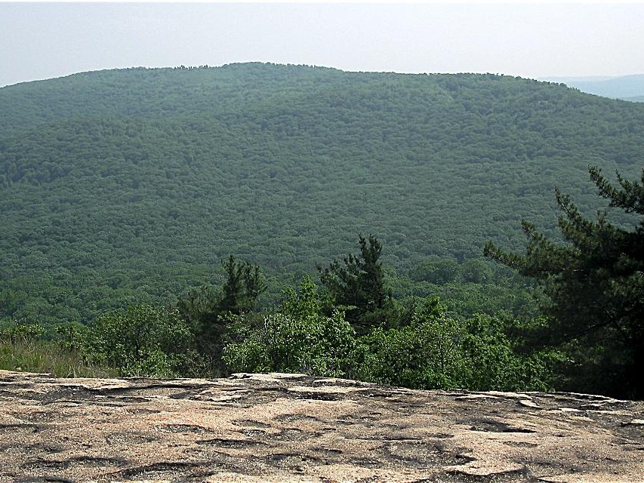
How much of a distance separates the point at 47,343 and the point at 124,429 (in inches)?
379

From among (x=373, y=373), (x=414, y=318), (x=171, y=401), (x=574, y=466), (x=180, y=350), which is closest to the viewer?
(x=574, y=466)

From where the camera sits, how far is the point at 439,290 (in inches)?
2287

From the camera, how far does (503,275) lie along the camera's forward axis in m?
67.0

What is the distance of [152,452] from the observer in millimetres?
2707

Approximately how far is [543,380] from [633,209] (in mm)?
3635

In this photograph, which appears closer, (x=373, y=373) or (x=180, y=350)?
(x=373, y=373)

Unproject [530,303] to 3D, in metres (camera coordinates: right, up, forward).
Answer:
(11.17, -3.35, 38.78)

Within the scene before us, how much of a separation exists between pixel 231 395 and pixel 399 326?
674 inches

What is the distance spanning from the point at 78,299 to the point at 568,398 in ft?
224

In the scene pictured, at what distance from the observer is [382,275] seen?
21.6m

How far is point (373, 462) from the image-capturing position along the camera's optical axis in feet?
8.91

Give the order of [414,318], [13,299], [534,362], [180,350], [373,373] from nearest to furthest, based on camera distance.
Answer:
[373,373] < [534,362] < [414,318] < [180,350] < [13,299]

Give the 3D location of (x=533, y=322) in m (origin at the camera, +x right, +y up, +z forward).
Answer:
(4.59, -1.77, 15.71)

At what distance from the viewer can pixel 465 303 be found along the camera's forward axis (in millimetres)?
44534

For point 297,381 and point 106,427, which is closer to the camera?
point 106,427

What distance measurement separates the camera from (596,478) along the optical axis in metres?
2.62

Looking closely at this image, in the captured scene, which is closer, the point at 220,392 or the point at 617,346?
the point at 220,392

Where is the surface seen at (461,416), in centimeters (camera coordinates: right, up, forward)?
(69, -86, 354)

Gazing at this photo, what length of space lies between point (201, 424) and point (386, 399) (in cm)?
115

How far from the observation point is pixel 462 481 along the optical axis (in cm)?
256

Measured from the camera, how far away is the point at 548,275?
14.1 meters

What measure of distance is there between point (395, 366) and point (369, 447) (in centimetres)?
879
